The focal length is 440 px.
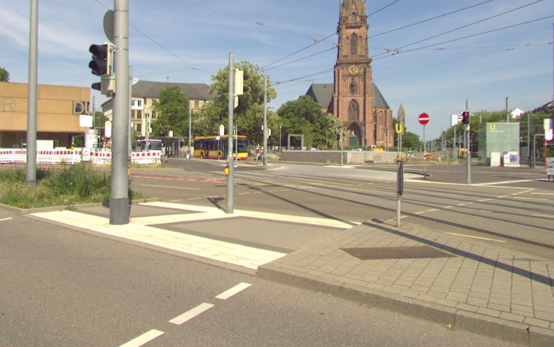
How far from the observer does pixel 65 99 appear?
43690mm

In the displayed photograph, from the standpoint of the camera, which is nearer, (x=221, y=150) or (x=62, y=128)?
(x=62, y=128)

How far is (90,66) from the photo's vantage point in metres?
7.24

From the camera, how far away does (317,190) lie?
16.0 metres

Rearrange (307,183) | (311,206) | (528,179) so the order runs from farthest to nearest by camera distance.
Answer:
(528,179) > (307,183) > (311,206)

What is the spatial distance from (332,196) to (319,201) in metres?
1.48

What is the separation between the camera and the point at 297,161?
55727 millimetres

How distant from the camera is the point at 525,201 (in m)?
13.9

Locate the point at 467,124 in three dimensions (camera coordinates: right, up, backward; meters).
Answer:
(8.07, 2.08, -19.95)

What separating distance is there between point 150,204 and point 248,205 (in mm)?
2564

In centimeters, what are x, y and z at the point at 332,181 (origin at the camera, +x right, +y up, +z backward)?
(252, -36, -2118)

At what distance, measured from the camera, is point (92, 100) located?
48.4 m

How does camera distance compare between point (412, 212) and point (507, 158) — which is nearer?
point (412, 212)

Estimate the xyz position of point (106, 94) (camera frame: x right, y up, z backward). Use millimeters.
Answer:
(-3158, 1413, -7797)

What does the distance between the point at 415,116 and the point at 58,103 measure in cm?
3634

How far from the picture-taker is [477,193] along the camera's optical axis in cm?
1640

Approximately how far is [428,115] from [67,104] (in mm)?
36523

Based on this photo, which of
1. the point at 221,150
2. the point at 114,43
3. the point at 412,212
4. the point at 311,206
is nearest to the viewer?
the point at 114,43

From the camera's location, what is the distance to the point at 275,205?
462 inches

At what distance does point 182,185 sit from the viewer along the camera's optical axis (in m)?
17.5

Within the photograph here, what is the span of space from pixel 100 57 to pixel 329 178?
18.0m

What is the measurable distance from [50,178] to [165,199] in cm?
345
